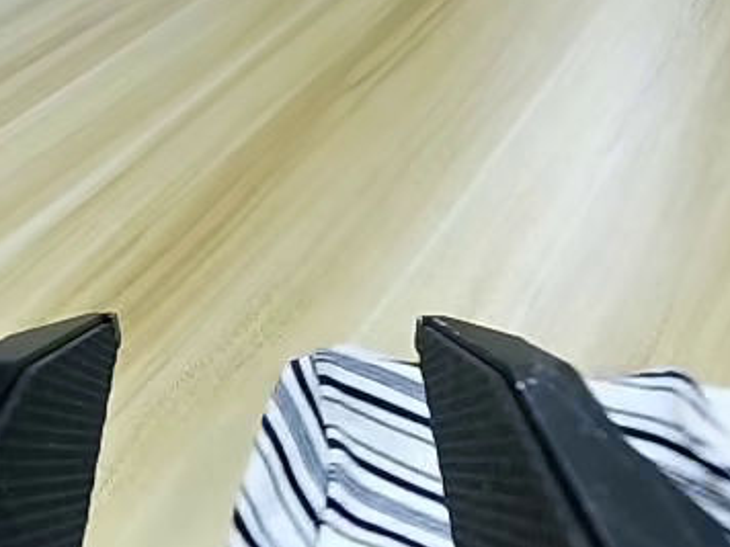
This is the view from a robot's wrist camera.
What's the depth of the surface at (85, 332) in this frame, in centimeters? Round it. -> 8
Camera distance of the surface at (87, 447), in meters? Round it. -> 0.08
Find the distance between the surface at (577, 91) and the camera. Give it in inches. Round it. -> 13
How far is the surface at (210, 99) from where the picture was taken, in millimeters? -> 389
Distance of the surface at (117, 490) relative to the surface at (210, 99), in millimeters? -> 269
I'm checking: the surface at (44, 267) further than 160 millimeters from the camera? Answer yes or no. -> Yes.
